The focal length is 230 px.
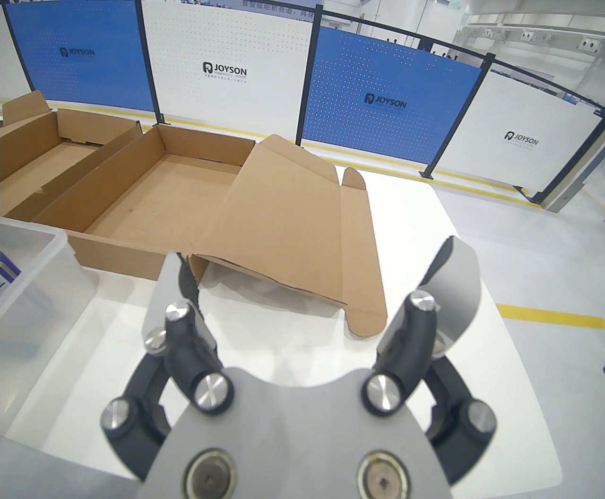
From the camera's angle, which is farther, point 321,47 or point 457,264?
point 321,47

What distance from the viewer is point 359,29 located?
1784 mm

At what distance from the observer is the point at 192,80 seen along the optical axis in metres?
2.076

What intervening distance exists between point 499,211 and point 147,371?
2973 millimetres

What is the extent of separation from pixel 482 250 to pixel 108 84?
3800 mm

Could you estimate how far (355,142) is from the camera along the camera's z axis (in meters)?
2.398

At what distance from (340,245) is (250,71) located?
2.301 meters

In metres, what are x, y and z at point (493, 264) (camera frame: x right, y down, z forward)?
(1.433, 0.182, 1.629)

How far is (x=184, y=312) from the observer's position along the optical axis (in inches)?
3.05

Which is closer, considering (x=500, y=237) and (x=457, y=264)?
(x=457, y=264)

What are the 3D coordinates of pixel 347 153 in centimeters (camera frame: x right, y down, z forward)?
(51.0, -95.6, 248.6)

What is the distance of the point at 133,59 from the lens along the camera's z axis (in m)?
1.956

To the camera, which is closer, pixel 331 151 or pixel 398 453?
pixel 398 453

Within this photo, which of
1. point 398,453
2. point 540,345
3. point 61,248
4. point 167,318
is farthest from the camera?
point 540,345

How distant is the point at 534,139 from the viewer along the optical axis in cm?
208.6

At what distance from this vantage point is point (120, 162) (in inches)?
14.96

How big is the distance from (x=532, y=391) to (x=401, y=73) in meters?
2.391

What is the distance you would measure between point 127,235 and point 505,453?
1.851 feet

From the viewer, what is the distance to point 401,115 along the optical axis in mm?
2138

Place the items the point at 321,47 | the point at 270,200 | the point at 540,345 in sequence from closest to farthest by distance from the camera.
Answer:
1. the point at 270,200
2. the point at 540,345
3. the point at 321,47

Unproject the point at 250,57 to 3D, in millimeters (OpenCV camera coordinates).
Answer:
(-447, -1609, 1916)

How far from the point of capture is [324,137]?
7.822 feet

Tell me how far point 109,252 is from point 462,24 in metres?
3.895
